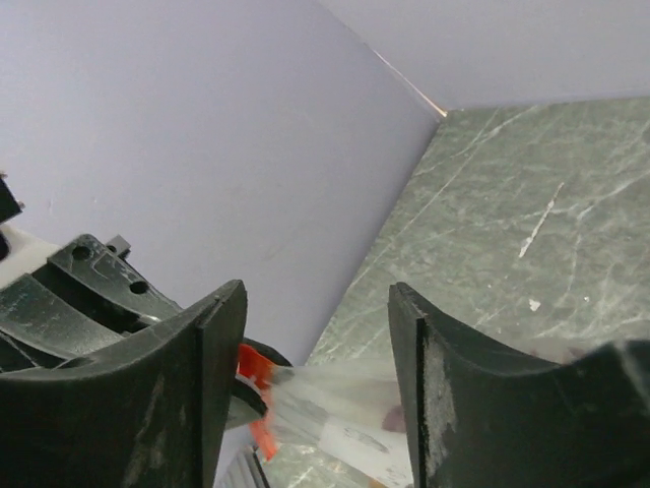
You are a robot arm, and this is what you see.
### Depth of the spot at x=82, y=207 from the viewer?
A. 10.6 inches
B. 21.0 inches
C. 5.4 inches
B

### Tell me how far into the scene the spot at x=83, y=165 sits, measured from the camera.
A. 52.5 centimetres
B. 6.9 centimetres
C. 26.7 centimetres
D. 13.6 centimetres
A

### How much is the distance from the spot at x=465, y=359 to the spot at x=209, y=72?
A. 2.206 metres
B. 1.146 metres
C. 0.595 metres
C

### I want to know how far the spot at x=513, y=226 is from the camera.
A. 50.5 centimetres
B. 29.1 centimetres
A

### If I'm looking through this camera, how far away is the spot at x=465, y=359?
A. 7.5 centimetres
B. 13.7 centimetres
A

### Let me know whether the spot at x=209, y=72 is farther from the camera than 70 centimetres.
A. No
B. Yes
A

